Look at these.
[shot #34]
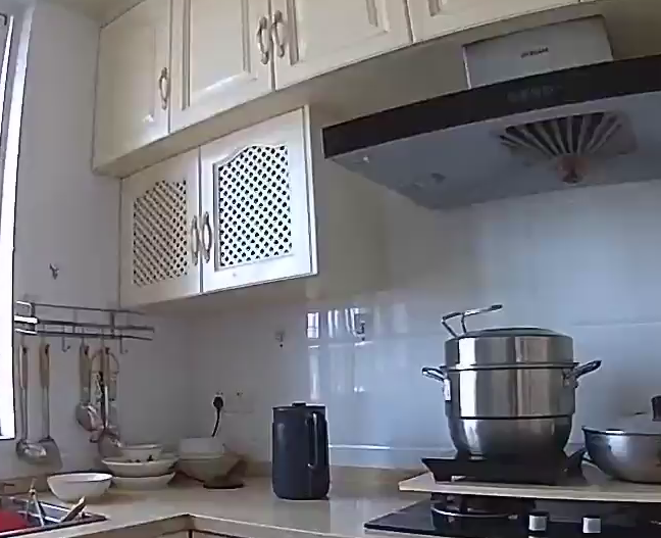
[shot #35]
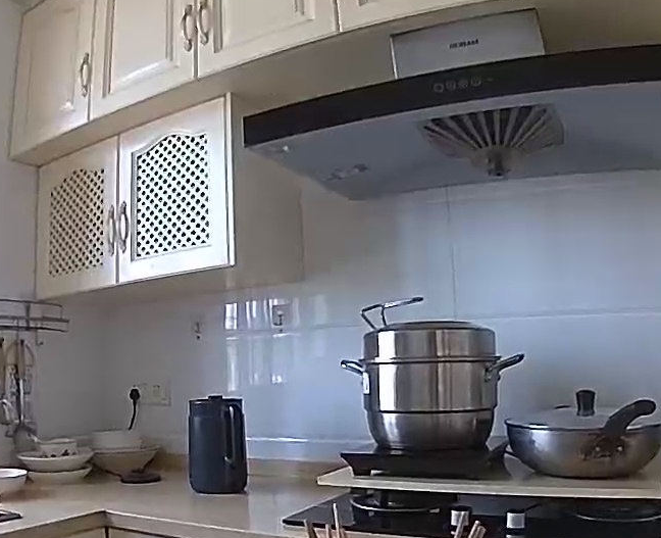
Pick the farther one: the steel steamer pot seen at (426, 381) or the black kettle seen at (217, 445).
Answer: Looks like the black kettle.
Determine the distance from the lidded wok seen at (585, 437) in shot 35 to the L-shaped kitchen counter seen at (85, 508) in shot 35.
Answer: It comes to 1.00 m.
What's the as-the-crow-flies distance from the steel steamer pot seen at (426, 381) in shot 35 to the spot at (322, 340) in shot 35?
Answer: Estimated: 0.58 m.
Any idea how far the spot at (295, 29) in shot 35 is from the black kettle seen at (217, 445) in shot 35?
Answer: My estimate is 0.96 m.
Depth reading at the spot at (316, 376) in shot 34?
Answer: The camera is 1.87 m from the spot at (316, 376) in shot 34.
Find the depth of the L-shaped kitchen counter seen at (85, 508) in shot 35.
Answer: Roughly 1.18 m.
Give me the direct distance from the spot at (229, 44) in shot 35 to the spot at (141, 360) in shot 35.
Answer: That's roughly 1.06 m.
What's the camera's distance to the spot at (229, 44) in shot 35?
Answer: The camera is 1.38 m from the spot at (229, 44) in shot 35.
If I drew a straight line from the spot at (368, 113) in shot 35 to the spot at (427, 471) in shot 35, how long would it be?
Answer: It comes to 0.65 m.
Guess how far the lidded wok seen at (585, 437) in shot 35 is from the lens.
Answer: I'd say 0.95 m.
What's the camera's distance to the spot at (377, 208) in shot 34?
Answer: It's 1.79 m away.
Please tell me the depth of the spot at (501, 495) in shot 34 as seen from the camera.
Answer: It's roughly 1.14 m from the lens.
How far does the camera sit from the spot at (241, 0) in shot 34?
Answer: Its depth is about 1.62 m.
